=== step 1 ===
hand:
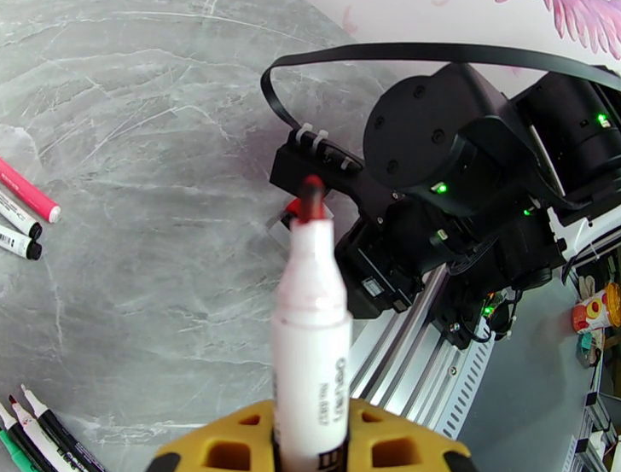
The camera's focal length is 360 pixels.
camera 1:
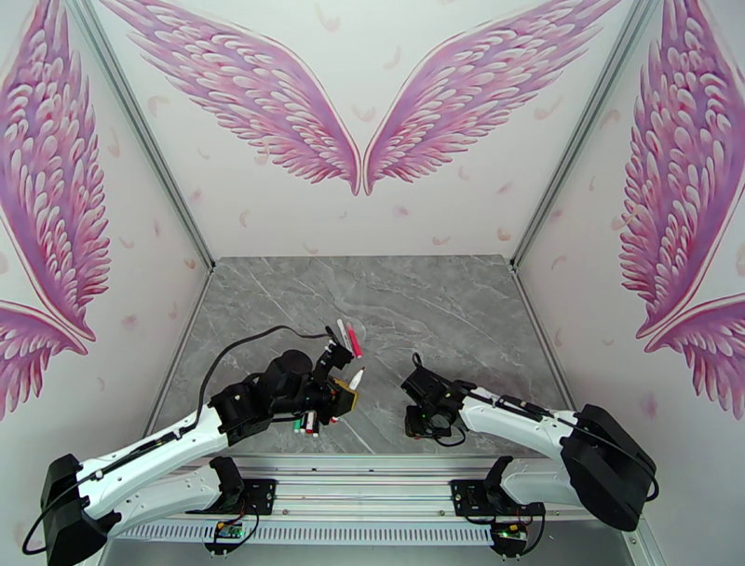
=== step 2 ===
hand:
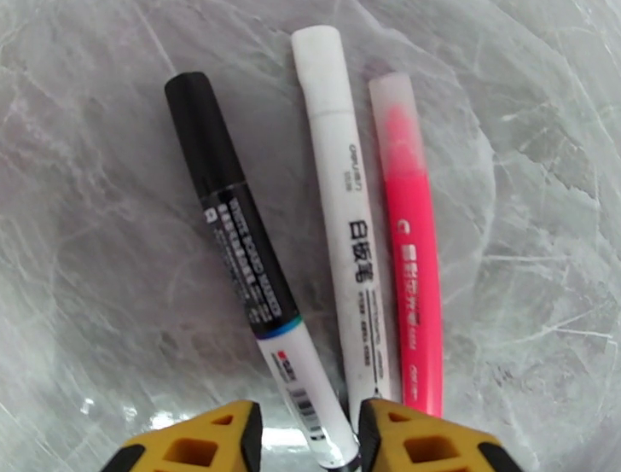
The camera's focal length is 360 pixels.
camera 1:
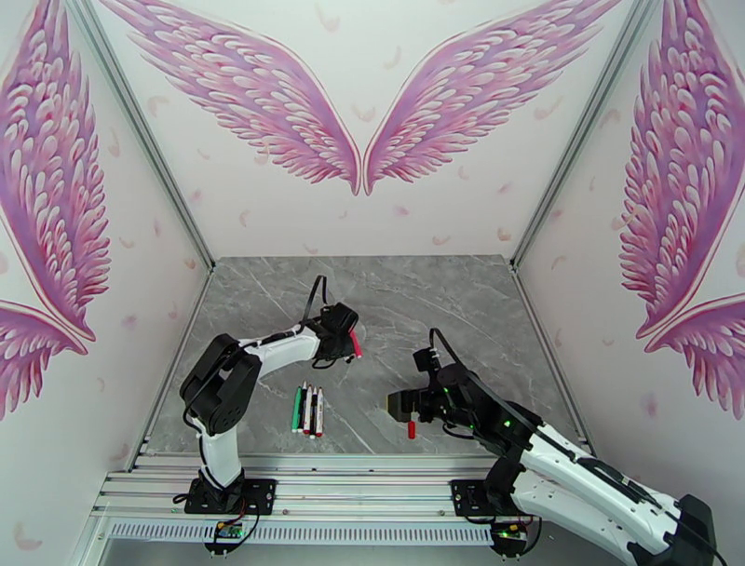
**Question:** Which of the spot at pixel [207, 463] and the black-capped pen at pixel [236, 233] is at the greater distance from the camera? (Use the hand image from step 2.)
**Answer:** the black-capped pen at pixel [236, 233]

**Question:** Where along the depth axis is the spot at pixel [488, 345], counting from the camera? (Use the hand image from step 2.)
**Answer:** ~13.6 centimeters

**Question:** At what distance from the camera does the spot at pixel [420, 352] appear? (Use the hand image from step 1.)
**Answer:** ~35.2 centimeters

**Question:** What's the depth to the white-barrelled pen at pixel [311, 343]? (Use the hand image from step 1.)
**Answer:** ~5.8 centimeters

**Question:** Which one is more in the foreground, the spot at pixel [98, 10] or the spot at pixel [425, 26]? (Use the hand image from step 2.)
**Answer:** the spot at pixel [98, 10]

